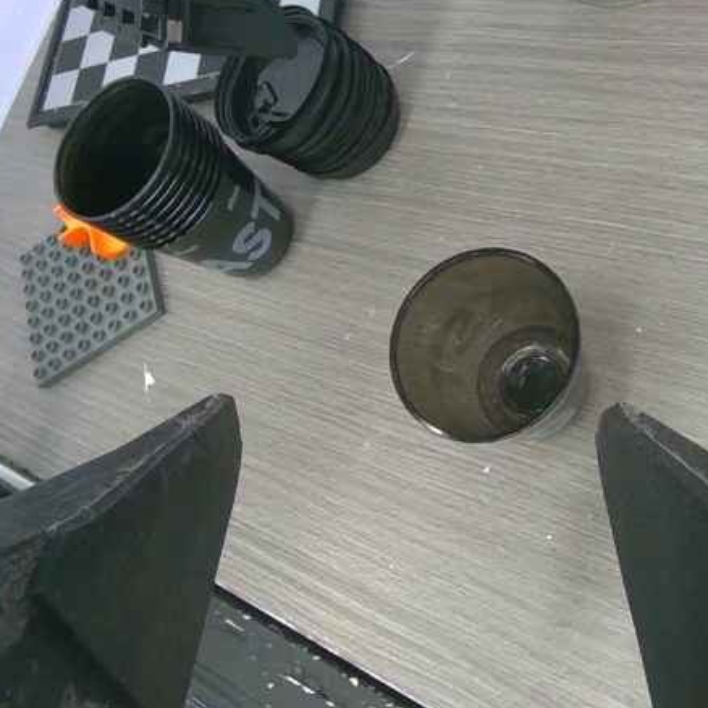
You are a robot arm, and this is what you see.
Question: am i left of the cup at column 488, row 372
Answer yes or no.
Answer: yes

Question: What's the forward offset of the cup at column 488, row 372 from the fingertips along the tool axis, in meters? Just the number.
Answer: 0.147

